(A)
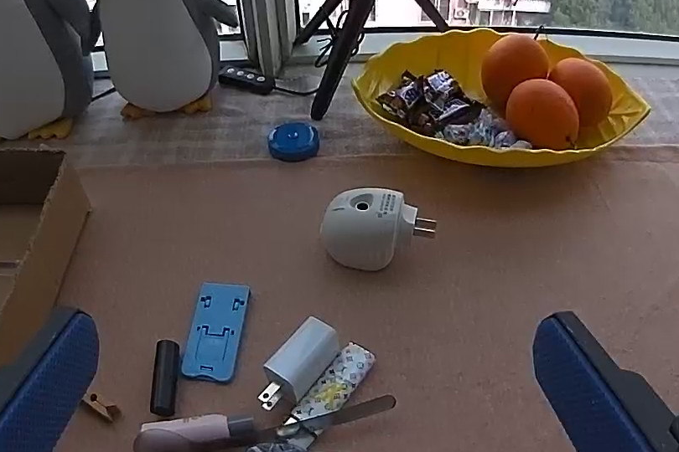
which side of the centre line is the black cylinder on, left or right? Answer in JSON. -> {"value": "left"}
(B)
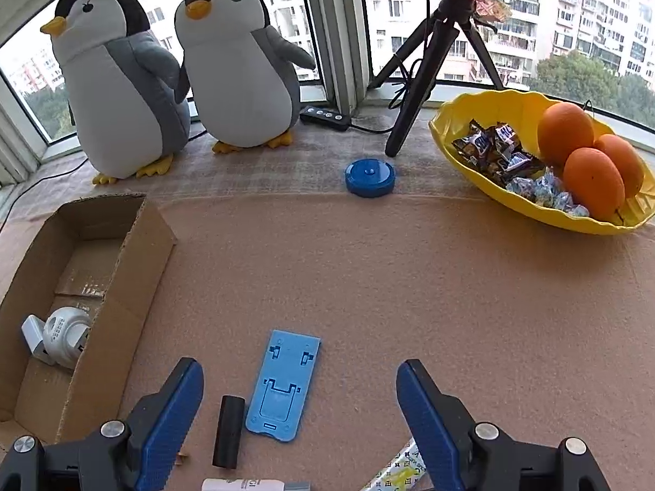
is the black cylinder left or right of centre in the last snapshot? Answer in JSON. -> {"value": "left"}
